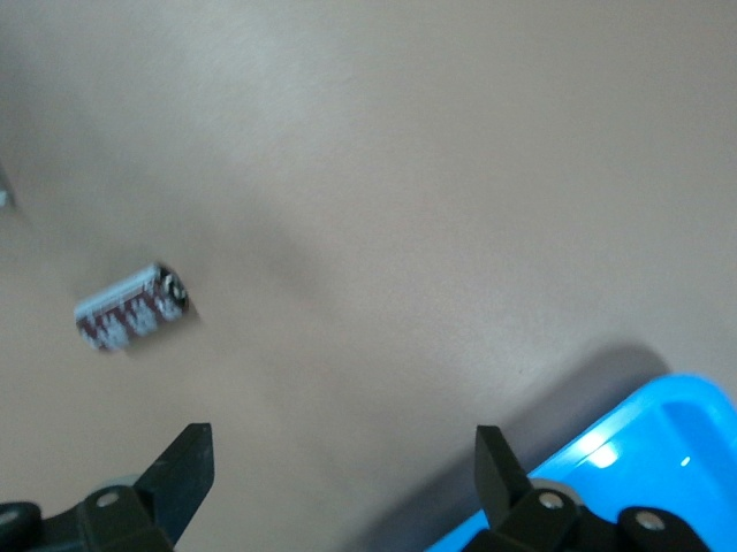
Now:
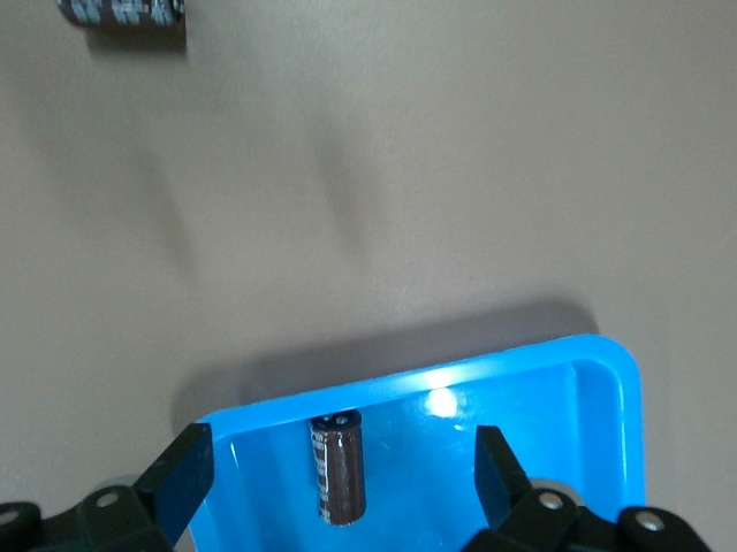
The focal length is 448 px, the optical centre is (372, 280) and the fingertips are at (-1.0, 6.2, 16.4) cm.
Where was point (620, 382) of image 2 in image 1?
[710, 410]
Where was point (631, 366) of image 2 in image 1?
[711, 390]
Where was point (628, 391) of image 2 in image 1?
[722, 415]
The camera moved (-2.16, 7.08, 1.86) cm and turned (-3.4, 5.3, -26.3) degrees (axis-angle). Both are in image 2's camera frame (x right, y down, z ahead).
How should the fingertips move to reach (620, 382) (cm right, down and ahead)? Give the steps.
Match in image 1: (710, 410)
Lens distortion: small
With the camera's turn undone = (710, 410) rotated by (3.4, -5.3, 26.3) degrees = (566, 493)
Parallax in y = 493 - 382 = 111 px
Pixels from centre = 493 - 280 = 213 px
Depth = (focal length * move down - pixels from centre * move ahead) / parallax = (448 * 7.08 - 213 * 1.86) / 111 = (3171.84 - 396.18) / 111 = 2775.66 / 111 = 25.0 cm
Right of the camera ~ 14.0 cm
Down from the camera ~ 5.7 cm
Offset = (right, down, depth) - fingertips = (14.0, 5.7, 25.0) - (-1.0, 6.2, 16.4) = (15.0, -0.5, 8.6) cm
Is that point where the fingertips would close? no
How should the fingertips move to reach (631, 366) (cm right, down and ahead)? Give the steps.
Match in image 1: (711, 390)
Lens distortion: small
With the camera's turn undone = (711, 390) rotated by (3.4, -5.3, 26.3) degrees = (575, 477)
Parallax in y = 477 - 366 = 111 px
Pixels from centre = 477 - 280 = 197 px
Depth = (focal length * move down - pixels from centre * move ahead) / parallax = (448 * 7.08 - 197 * 1.86) / 111 = (3171.84 - 366.42) / 111 = 2805.42 / 111 = 25.3 cm
Right of the camera ~ 14.9 cm
Down from the camera ~ 4.9 cm
Offset = (right, down, depth) - fingertips = (14.9, 4.9, 25.3) - (-1.0, 6.2, 16.4) = (15.9, -1.3, 8.9) cm
Is that point where the fingertips would close? no
